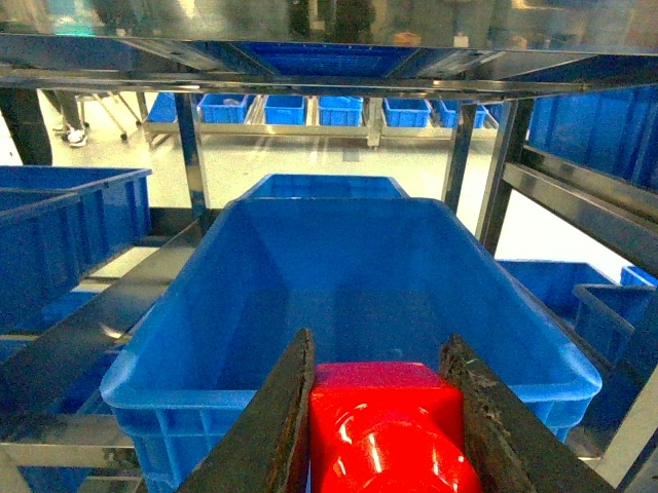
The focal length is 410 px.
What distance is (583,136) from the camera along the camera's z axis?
777mm

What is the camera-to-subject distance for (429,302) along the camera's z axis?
0.660 meters

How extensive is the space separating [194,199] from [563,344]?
960mm

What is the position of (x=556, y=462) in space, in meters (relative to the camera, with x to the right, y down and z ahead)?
(0.035, 0.032, 0.064)

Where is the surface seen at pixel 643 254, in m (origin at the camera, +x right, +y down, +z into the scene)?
(0.422, -0.003, 0.562)

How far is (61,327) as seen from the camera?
0.522 meters

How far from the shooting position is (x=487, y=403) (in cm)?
7.3

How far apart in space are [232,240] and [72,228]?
357mm

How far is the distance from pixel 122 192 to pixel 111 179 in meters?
0.057

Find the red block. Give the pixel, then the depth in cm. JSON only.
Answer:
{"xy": [387, 431], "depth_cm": 7.2}

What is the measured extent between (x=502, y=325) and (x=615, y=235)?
366 mm

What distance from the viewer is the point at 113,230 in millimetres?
877

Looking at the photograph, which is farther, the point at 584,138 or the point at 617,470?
the point at 584,138

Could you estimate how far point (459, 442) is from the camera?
0.246ft

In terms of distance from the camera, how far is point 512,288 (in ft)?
1.276

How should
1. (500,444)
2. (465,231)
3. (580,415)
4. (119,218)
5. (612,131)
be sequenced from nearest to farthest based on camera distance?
(500,444), (580,415), (465,231), (612,131), (119,218)

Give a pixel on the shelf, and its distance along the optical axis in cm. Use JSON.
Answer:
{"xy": [497, 197], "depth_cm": 99.8}

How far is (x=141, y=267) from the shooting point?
751mm

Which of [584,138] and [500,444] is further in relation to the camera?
[584,138]
